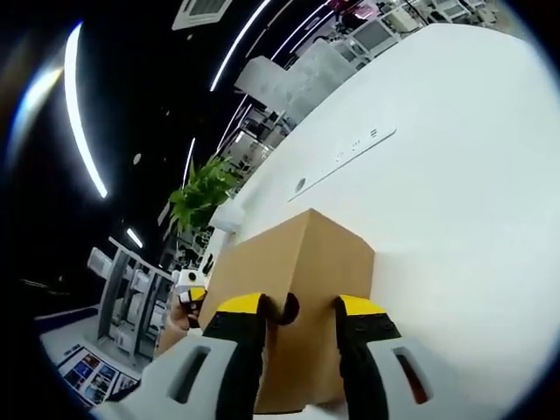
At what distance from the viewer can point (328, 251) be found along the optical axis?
0.425 feet

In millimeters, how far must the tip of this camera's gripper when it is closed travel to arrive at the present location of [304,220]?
51

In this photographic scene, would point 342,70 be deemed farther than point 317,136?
Yes

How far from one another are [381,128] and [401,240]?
8.51 inches

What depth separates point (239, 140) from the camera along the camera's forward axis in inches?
216.38

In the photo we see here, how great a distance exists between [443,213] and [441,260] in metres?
0.045

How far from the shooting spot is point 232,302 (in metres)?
0.097

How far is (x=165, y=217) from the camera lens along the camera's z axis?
471.4 cm

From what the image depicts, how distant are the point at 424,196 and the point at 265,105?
5.552 metres

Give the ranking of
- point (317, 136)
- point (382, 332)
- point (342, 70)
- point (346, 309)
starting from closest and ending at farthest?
point (382, 332) < point (346, 309) < point (317, 136) < point (342, 70)

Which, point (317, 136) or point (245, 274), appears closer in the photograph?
point (245, 274)

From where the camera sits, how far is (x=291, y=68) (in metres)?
0.757

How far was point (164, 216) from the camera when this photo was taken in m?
4.556

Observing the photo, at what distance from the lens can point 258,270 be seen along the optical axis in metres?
0.148

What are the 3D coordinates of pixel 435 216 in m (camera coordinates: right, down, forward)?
(0.132, 0.003, 0.134)

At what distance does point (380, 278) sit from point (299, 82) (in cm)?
98.9

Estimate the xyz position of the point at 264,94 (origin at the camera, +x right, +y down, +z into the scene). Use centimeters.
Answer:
(-81.8, -339.2, 444.5)

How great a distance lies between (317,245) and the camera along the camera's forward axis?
0.412 feet

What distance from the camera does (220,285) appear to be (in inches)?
8.73

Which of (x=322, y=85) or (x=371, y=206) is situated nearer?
(x=371, y=206)

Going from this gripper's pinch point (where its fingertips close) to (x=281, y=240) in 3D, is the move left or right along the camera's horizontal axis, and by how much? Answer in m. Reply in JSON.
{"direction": "left", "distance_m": 0.021}

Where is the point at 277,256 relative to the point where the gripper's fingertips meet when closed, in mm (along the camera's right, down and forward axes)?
(-23, -23, 7)

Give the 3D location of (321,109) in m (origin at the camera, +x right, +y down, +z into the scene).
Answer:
(0.120, -0.440, 0.688)

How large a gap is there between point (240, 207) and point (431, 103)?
2.590 ft

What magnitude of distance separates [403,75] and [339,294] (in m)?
0.466

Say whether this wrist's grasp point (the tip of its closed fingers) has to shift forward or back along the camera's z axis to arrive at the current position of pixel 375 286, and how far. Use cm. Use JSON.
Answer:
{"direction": "forward", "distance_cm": 2.6}

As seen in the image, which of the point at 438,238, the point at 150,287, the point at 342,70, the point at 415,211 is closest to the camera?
the point at 438,238
